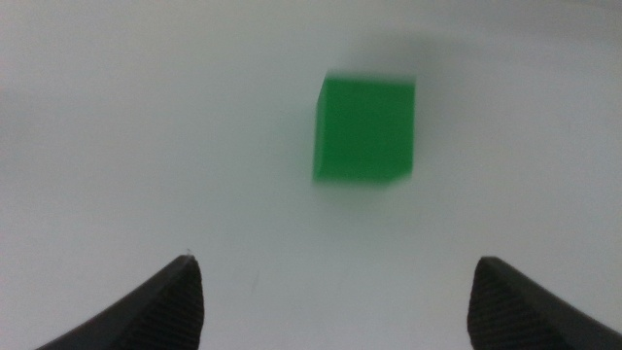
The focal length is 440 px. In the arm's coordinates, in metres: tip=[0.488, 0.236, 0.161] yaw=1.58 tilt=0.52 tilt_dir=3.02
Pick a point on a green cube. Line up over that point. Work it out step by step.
Green cube: pixel (365, 106)
Where the gripper would land: (302, 267)
Error right in the image ~ 0.030 m
Error up in the image ~ 0.086 m
Image right, in the arm's axes = (cos(yaw), sin(yaw)) = (cos(1.58), sin(1.58)) = (-0.009, 1.000)
Image up, in the arm's axes = (-sin(yaw), cos(yaw)) = (-1.000, -0.009)
Move = error right * image right + error up * image up = 0.030 * (-0.009, 1.000) + 0.086 * (-1.000, -0.009) = (-0.086, 0.029) m
Target = tip + move = (0.488, 0.236) + (-0.086, 0.029) = (0.402, 0.265) m
Length of the move = sqrt((-0.086)**2 + 0.029**2) = 0.091 m
Lined up before moving (within 0.02 m)? 0.091 >= 0.02, so no
